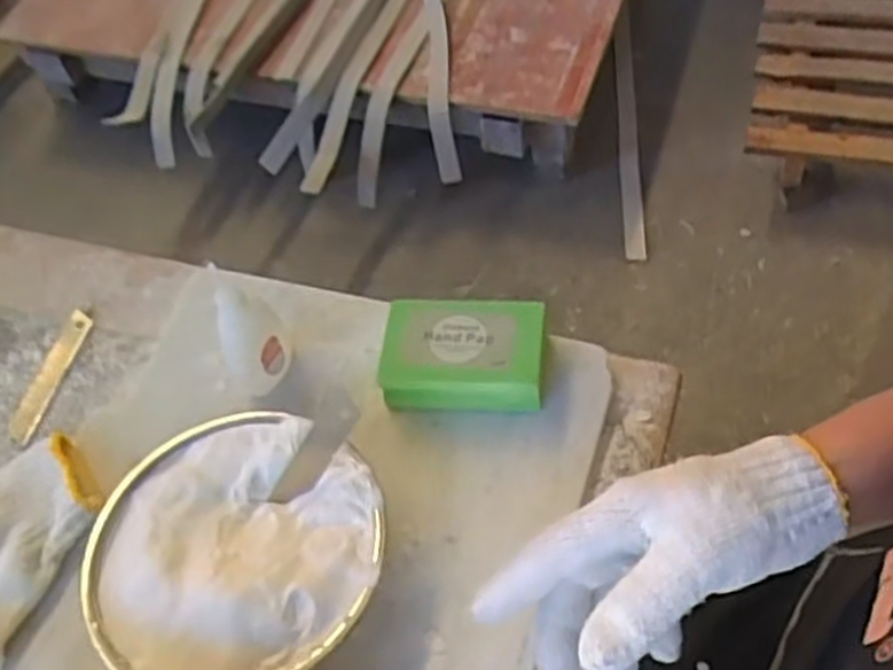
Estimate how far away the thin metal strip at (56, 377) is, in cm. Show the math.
Edges: (87, 309), (13, 442)
Actual size ≈ 9.8 cm
Apparent size = sqrt((87 - 13)^2 + (442 - 309)^2) = 152 px
Focal length ≈ 900 px
Distance from the camera = focal length * actual size / apparent size = 900 * 9.8 / 152 = 58.0 cm
